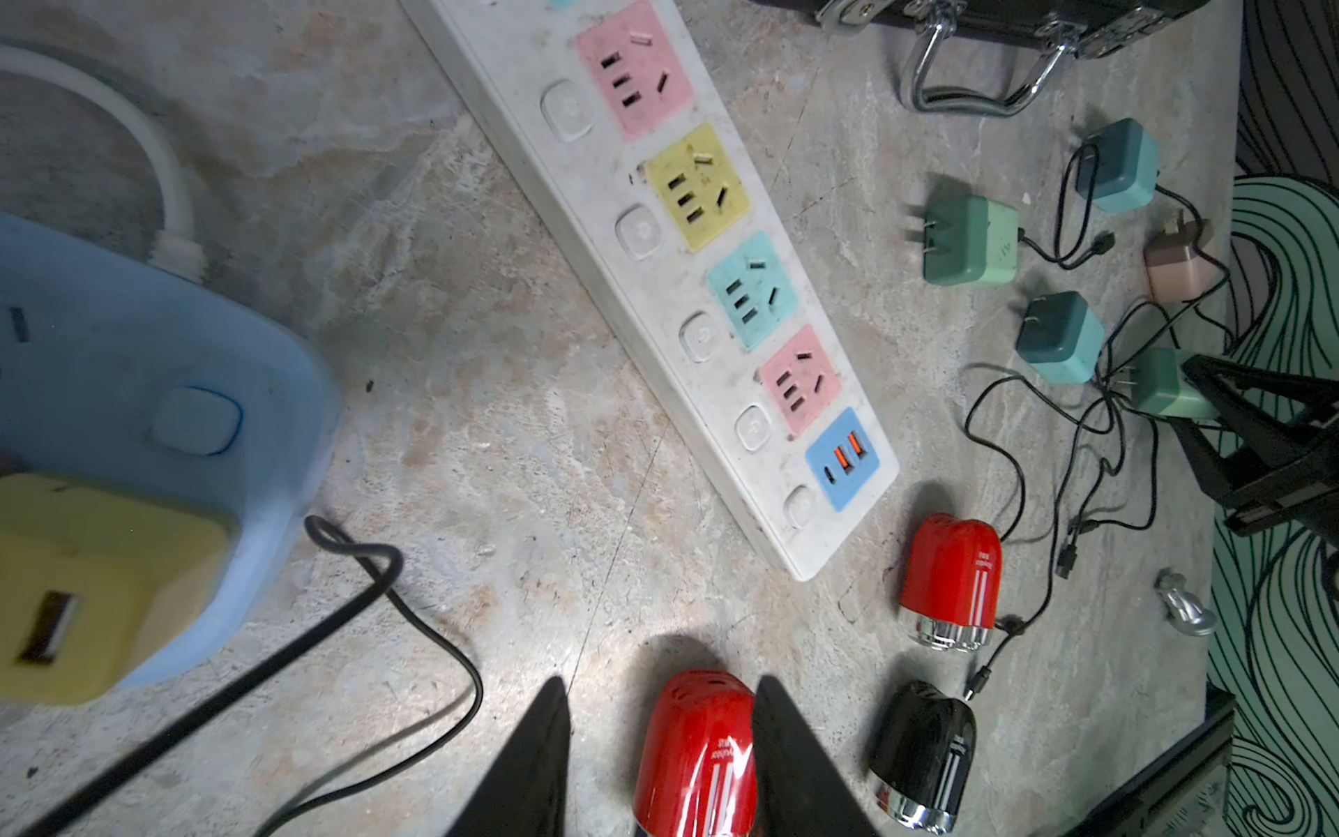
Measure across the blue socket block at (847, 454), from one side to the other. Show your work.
Physical span ≈ 3.3 cm
Edges: (820, 484), (866, 435)
Span in the image = √((866 - 820)² + (484 - 435)²) = 67 px
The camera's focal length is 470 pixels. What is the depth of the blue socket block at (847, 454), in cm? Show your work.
Depth = focal length · physical span / span in the image = 470 · 3.3 / 67 = 23.1 cm
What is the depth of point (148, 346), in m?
0.119
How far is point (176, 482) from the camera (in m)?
0.122
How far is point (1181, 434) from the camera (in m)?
0.350
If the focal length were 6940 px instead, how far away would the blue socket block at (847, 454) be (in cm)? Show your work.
Depth = focal length · physical span / span in the image = 6940 · 3.3 / 67 = 341.8 cm
